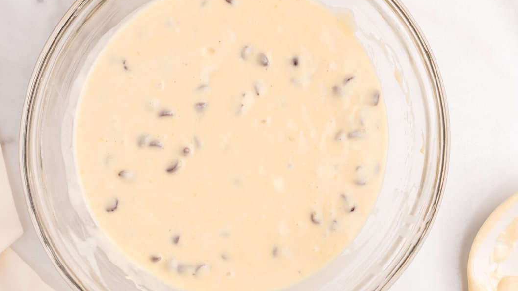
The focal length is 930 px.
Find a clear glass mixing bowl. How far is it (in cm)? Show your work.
Pixel: (324, 286)
Edges: (59, 268), (416, 28)
Span in pixels = sqrt((416 - 59)**2 + (268 - 28)**2) = 430 px
Real span ~ 26.0 cm
Depth = focal length * real span / span in pixels = 930 * 26.0 / 430 = 56.2 cm
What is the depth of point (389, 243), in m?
0.565
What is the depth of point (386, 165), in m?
0.558
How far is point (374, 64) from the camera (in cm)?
55.8
